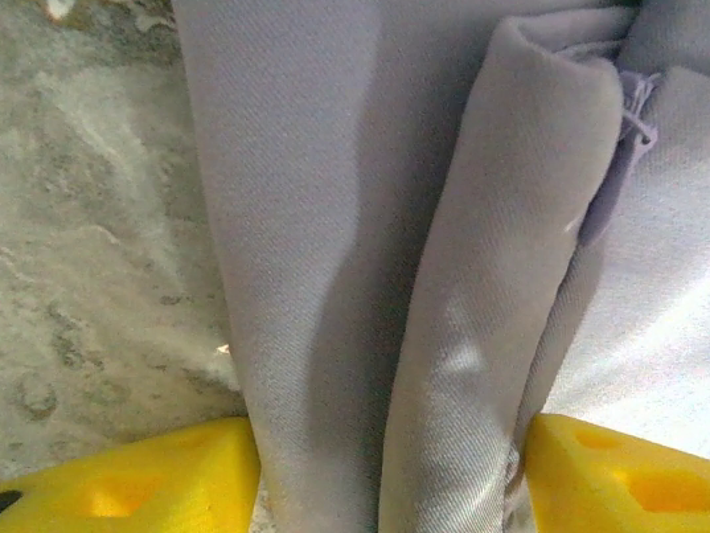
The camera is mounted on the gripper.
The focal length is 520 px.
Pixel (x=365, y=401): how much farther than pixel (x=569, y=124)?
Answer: 2.5 centimeters
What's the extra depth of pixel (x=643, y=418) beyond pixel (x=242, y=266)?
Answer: 3.4 centimeters
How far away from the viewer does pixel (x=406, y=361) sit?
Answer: 7.6 centimeters
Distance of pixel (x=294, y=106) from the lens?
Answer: 6.5 centimeters
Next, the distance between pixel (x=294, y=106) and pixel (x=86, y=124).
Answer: 2.5 centimeters
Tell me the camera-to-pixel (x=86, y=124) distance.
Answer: 6.4 centimeters
